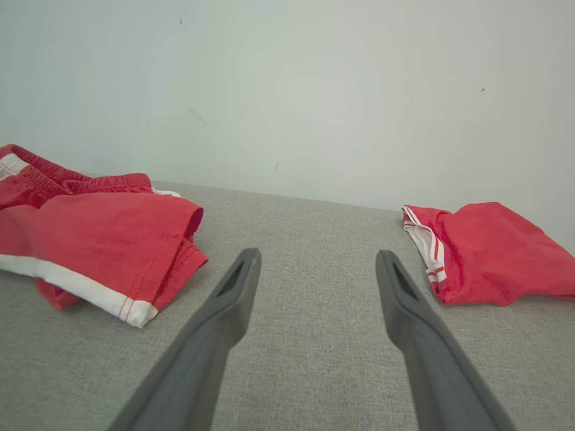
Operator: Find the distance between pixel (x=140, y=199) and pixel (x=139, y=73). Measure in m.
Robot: around 0.455m
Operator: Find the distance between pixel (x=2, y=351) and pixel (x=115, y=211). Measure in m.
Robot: around 0.119m
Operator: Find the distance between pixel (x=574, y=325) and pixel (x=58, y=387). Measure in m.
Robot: around 0.417m
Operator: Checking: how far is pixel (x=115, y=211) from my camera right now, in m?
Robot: around 0.258m
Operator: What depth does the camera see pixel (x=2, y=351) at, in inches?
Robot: around 7.9in
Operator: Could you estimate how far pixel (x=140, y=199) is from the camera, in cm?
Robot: around 27.1cm
